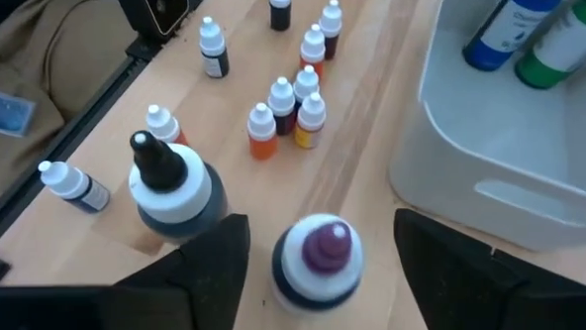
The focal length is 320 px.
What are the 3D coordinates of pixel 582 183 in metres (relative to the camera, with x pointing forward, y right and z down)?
(0.217, 0.197, 0.013)

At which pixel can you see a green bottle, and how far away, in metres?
(563,41), 0.229 metres

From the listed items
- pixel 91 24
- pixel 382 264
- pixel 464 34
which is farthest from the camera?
pixel 91 24

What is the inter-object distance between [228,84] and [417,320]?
207 mm

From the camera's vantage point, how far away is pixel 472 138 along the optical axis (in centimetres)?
24.2

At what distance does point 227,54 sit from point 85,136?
0.12 meters

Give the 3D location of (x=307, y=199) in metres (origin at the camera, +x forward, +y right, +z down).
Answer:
(0.213, 0.009, 0.023)

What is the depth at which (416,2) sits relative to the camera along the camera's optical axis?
311 mm

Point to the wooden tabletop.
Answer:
[371,135]

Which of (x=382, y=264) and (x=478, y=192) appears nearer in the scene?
(x=478, y=192)

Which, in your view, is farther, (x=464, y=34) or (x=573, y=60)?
(x=464, y=34)

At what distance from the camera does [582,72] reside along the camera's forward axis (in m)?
0.25

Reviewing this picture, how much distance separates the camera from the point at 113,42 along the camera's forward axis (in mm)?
556

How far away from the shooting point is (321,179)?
22.1 cm

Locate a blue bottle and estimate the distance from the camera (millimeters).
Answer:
(510, 26), 230 millimeters

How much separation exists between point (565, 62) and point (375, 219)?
7.39 inches

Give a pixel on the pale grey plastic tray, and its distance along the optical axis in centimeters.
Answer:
[449, 174], 16.8 centimeters

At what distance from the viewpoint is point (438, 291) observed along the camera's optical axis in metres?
0.08

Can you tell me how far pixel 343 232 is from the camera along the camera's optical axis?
0.300 feet

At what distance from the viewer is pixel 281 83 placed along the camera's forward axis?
199mm

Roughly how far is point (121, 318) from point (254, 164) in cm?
18.5

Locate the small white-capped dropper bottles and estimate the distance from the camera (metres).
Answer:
(290, 111), 0.212 metres
